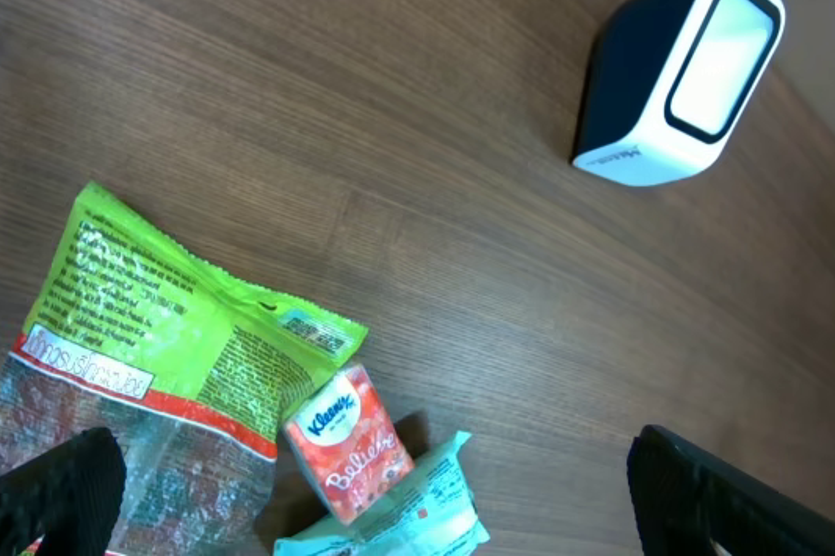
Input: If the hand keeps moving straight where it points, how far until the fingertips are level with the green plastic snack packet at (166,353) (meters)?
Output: 0.101
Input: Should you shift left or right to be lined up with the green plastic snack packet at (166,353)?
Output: left
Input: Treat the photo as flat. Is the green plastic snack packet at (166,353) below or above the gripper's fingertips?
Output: above
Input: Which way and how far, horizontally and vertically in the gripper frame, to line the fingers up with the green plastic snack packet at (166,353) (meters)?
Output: left by 0.086, down by 0.048
